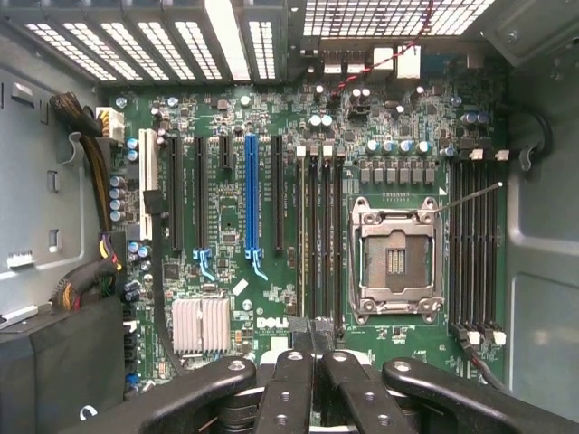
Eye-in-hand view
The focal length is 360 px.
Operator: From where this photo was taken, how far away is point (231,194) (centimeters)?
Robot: About 28.9 cm.
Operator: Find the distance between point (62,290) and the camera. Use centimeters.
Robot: About 22.0 cm.
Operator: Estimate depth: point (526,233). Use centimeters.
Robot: About 27.4 cm.
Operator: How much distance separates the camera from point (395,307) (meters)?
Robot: About 0.286 m.
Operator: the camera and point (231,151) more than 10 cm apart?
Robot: Yes.
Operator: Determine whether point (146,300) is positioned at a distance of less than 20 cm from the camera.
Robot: No.
